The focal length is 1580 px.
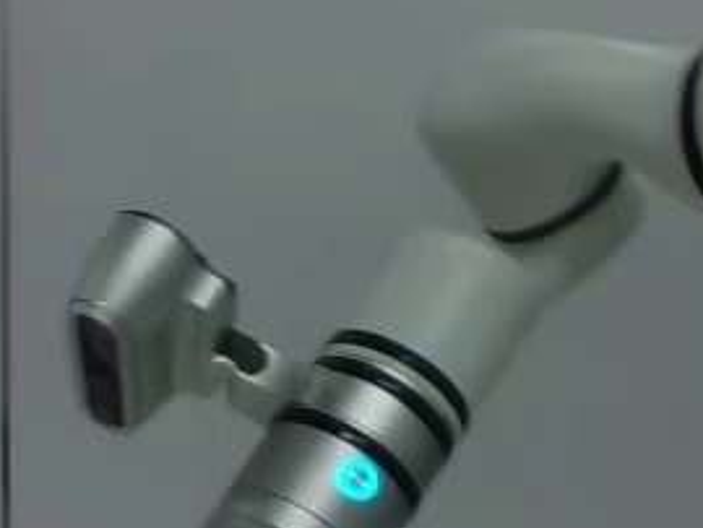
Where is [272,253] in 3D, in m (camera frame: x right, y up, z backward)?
(-0.040, 0.005, -0.802)

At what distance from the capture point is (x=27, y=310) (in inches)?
31.51

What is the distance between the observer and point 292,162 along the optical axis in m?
0.802

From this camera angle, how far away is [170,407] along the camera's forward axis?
80.4cm

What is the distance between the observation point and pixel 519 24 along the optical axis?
0.803 m

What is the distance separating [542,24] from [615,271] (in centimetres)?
12.6

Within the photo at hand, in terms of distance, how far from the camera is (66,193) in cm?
79.9

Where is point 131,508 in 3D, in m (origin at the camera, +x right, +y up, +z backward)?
(-0.112, -0.126, -0.804)

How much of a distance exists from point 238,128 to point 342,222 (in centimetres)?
7.0

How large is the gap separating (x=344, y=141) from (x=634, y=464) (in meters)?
0.214

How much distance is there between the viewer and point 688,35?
2.640 feet

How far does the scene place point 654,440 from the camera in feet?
2.622

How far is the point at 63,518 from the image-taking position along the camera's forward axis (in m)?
0.803

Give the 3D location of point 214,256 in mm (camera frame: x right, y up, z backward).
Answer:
(-69, 4, -801)

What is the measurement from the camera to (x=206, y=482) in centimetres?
80.5

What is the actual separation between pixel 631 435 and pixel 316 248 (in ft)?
0.591

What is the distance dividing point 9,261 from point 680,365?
338 mm

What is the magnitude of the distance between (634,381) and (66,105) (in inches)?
12.34
